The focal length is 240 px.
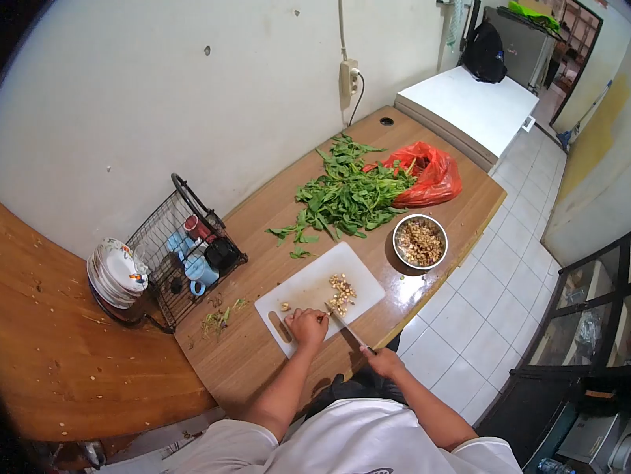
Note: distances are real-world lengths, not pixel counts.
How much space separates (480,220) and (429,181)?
26.2cm

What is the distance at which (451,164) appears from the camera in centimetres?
79.6

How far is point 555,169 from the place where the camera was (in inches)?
63.24

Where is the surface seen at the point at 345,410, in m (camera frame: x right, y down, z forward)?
(0.054, 0.363, 0.411)

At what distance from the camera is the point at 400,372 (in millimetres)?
484

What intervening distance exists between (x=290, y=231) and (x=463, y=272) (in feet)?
3.966

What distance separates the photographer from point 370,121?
1.043m

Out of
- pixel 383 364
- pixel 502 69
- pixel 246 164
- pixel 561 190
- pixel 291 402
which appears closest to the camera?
pixel 291 402

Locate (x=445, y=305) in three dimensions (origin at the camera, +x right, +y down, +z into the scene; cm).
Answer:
(80.8, 42.7, 131.2)

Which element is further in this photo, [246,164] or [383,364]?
[246,164]

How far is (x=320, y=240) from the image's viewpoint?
820mm

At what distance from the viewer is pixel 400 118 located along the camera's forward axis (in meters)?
1.013

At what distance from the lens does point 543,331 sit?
0.978m

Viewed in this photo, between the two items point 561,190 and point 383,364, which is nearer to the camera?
point 383,364

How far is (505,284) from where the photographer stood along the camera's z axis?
50.08 inches

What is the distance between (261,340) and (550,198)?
2676 mm

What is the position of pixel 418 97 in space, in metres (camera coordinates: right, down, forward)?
(0.478, -0.685, 0.954)

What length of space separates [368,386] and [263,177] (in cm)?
81.9

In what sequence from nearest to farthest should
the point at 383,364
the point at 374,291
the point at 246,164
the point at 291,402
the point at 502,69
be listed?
the point at 291,402
the point at 383,364
the point at 374,291
the point at 246,164
the point at 502,69

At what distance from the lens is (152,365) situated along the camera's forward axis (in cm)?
53.1

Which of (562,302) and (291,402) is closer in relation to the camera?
(291,402)

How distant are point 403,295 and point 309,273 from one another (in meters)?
0.309

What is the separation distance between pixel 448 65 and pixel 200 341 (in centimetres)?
196.9
